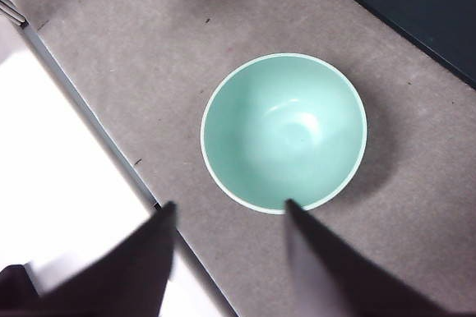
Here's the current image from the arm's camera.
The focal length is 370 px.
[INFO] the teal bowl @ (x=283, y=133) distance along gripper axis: 7.6 inches
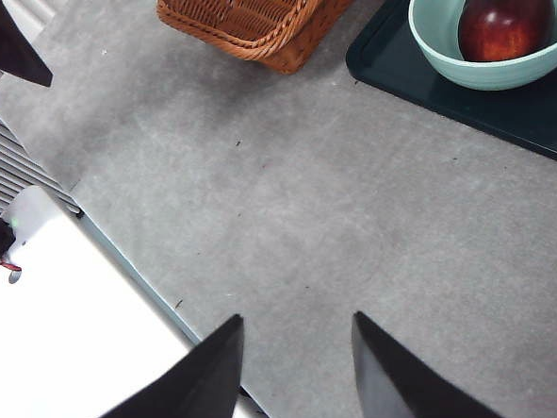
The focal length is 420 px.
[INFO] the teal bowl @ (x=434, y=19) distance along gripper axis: 10.0 inches
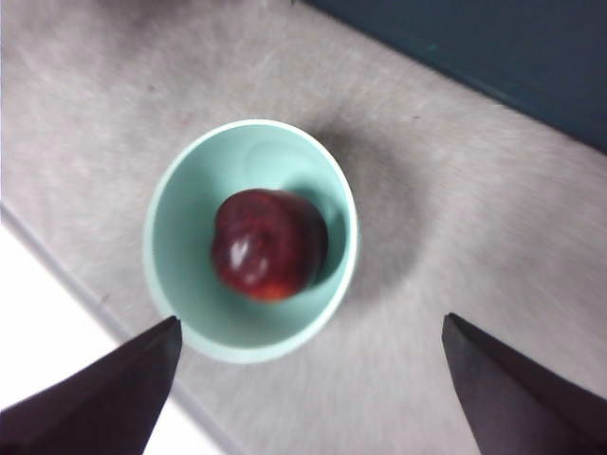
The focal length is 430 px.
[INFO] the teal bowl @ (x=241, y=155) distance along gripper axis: 5.9 inches
